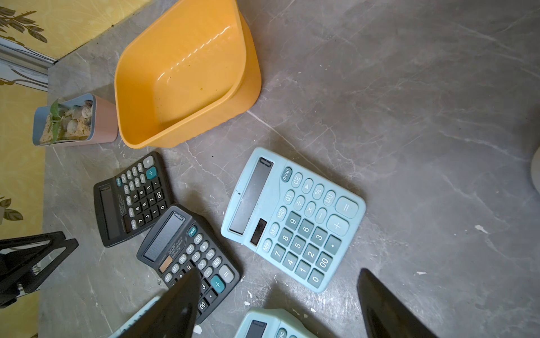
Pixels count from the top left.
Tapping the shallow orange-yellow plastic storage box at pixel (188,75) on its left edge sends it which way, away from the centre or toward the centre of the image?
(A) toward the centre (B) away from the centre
(A) toward the centre
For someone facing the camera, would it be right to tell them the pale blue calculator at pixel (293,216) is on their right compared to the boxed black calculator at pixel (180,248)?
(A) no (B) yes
(A) no
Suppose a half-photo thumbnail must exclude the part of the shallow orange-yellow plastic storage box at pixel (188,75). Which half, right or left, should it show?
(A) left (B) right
(B) right
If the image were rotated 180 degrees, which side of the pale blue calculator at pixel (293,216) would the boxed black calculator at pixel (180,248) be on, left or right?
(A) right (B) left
(A) right
